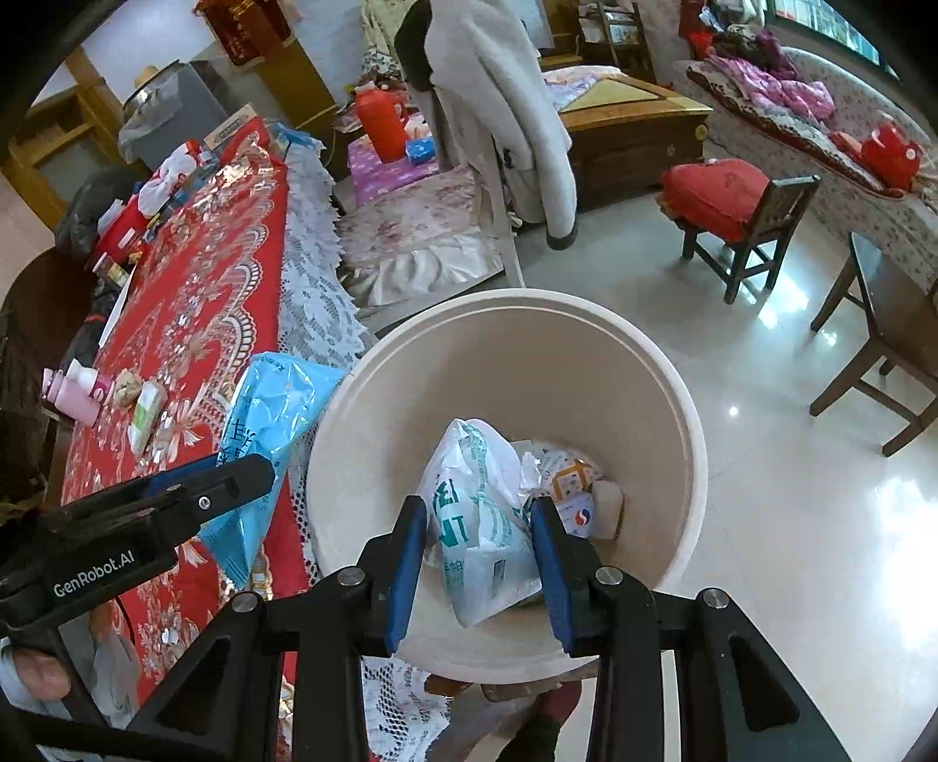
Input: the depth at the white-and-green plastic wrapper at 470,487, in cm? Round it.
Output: 11
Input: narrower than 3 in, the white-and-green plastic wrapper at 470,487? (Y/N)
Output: Y.
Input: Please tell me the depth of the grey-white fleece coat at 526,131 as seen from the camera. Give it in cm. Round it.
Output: 42
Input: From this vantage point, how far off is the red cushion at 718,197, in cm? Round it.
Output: 68
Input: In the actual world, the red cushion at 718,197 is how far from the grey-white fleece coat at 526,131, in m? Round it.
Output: 0.67
